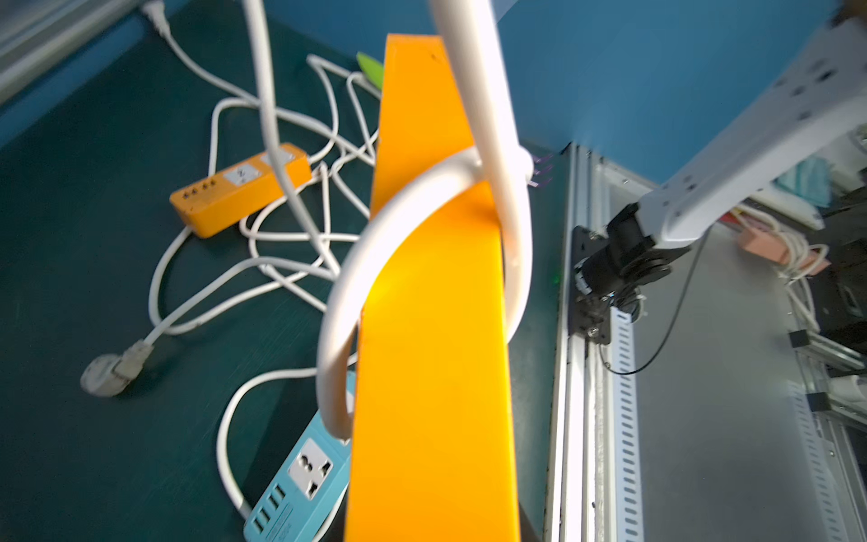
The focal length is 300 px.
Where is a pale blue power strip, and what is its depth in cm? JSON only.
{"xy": [293, 506], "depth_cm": 25.1}
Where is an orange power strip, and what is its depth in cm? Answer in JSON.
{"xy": [227, 196], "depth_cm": 32.9}
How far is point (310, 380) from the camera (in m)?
0.332
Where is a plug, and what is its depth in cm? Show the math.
Pixel: (109, 373)
Endpoints: (105, 354), (131, 381)
Apparent size = sqrt((131 - 105)^2 + (381 - 354)^2) = 37 px
Physical size: about 3.1 cm
Distance = focal length * physical size / apparent size = 300 * 3.1 / 37 = 25.1 cm
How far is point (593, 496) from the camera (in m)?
0.369
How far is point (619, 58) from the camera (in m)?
0.493
